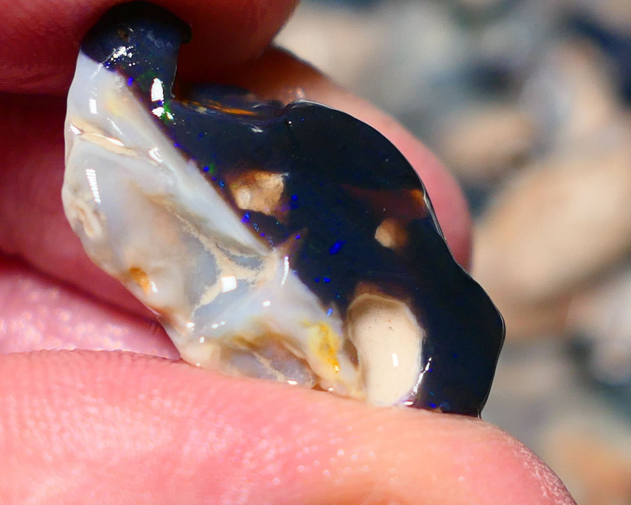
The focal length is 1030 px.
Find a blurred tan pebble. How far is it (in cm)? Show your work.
Location: (487, 141)
Endpoints: (441, 155), (533, 125)
Size in the image = sqrt((533 - 441)^2 + (155 - 125)^2) = 97 px
True size: about 1.0 cm
Depth = focal length * true size / size in the image = 1030 * 1.0 / 97 = 10.6 cm
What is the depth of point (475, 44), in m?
0.112
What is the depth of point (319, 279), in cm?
3.9
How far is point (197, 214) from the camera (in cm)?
3.8
